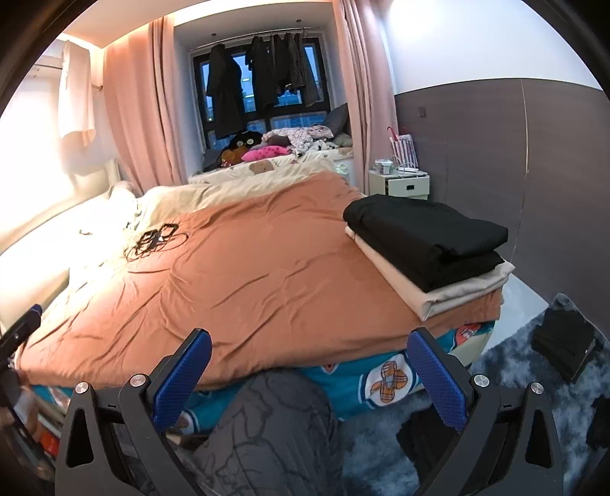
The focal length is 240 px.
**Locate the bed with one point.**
x=266, y=267

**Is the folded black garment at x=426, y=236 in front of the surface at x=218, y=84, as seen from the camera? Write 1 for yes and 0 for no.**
1

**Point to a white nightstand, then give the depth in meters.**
x=400, y=182, 1.57 metres

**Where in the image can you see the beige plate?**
not in the image

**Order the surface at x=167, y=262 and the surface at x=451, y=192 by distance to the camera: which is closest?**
surface at x=167, y=262

